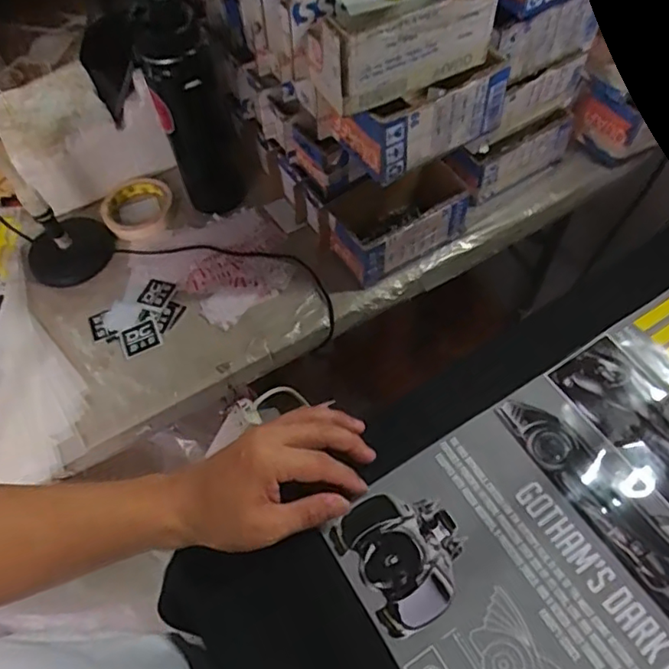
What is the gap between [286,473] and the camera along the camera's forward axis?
1.316 feet

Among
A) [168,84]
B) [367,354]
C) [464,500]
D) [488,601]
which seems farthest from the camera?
[367,354]

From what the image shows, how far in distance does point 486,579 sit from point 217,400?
0.382m

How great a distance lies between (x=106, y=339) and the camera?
69.7 centimetres

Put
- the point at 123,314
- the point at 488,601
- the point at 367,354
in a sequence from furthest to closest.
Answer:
the point at 367,354 > the point at 123,314 > the point at 488,601

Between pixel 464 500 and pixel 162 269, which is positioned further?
pixel 162 269

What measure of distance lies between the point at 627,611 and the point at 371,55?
44.8 centimetres

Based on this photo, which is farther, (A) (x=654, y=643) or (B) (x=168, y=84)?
(B) (x=168, y=84)

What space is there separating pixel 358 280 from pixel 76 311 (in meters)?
0.358

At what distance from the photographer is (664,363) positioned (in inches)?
18.97

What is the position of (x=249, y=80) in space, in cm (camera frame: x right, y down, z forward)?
(-10.2, -30.5, 68.7)

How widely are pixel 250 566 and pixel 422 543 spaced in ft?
0.442

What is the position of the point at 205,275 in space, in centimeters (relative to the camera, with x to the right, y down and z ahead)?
(-16.3, -7.4, 72.4)

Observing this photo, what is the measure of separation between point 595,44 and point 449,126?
0.265 metres

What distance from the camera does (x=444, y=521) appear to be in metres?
0.425

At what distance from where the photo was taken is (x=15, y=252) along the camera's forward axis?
0.781 m

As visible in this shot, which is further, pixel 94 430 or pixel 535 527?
pixel 94 430

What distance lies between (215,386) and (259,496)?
289mm

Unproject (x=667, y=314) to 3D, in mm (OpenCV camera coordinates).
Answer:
(296, -18, 508)

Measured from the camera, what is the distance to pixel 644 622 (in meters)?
0.382

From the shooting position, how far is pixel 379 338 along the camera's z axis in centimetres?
146.3

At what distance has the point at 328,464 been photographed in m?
0.418

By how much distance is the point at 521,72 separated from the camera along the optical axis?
0.632 m
